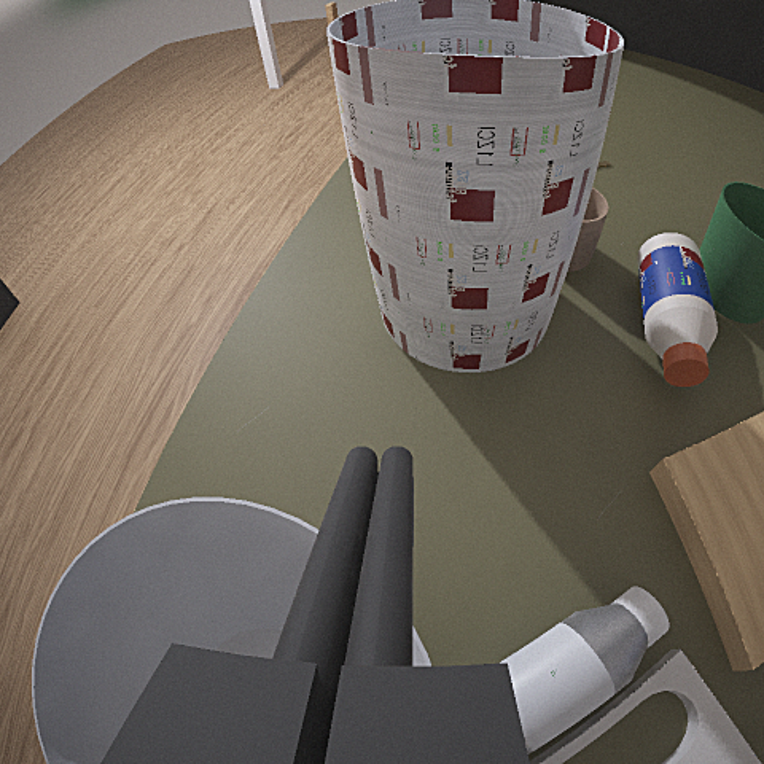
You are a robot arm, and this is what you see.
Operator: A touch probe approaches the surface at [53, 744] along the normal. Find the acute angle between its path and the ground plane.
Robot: 7 deg
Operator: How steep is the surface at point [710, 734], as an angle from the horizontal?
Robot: 0 deg
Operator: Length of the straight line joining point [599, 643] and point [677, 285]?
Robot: 22.0 centimeters
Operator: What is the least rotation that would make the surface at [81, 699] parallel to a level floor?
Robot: 66 deg
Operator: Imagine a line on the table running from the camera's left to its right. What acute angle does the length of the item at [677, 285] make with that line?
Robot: 74 deg
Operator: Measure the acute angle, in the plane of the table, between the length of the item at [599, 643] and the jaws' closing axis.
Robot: 29 deg
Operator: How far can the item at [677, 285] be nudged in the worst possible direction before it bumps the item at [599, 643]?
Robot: 13.4 centimeters
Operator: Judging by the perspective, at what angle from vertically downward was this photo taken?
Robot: 33 deg
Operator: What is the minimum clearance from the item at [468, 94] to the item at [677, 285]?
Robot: 6.2 centimeters
